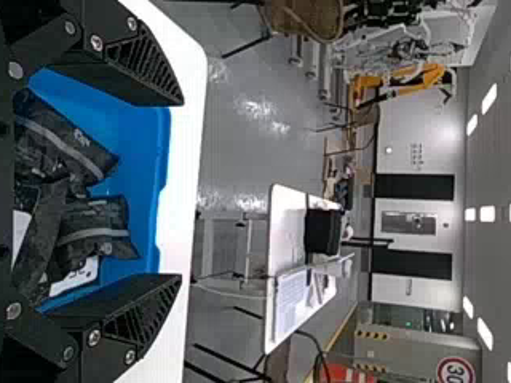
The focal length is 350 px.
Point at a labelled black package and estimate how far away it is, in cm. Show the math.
Location: (58, 149)
Edges: (30, 176), (71, 123)
Size in pixels = sqrt((71 - 30)**2 + (176 - 123)**2) = 67 px
True size ~ 7.3 cm
Depth = focal length * true size / size in pixels = 350 * 7.3 / 67 = 38.1 cm
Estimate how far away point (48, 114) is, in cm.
37.6
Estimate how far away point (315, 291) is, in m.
1.75
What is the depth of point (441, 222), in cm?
940.1
